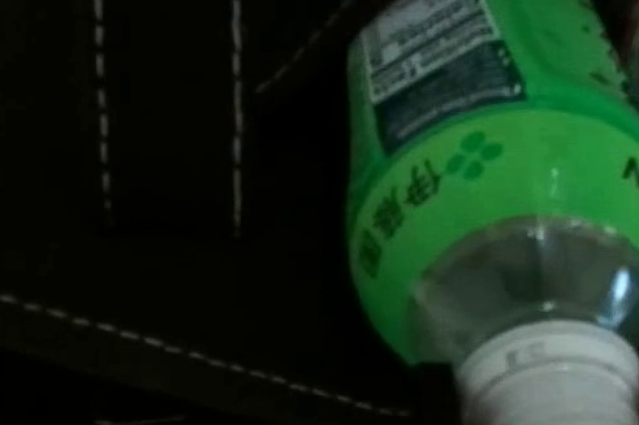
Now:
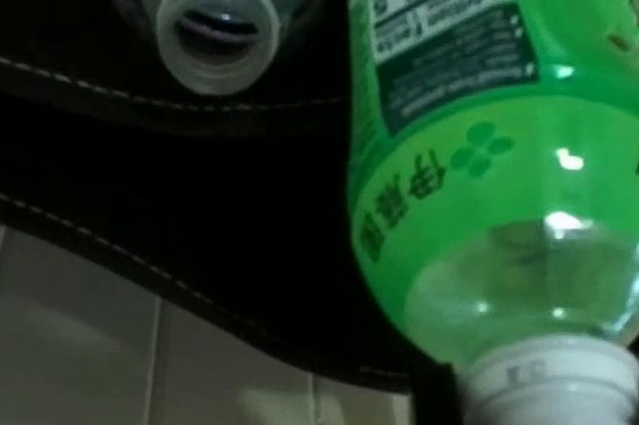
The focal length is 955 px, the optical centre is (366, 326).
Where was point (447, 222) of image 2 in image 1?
moved
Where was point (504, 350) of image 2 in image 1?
moved
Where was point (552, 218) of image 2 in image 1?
moved
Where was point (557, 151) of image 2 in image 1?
moved
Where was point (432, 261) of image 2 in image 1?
moved
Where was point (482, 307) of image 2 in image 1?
moved
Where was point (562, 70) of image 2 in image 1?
moved
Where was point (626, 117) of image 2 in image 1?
moved
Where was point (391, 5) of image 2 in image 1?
moved
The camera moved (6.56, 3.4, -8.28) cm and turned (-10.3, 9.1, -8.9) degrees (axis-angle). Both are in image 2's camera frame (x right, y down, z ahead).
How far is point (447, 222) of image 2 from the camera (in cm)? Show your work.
Match in image 1: it moved, so can't triangulate
Depth by eye ≈ 15.9 cm
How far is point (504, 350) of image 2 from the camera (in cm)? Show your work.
Match in image 1: it moved, so can't triangulate
Depth by eye ≈ 15.2 cm
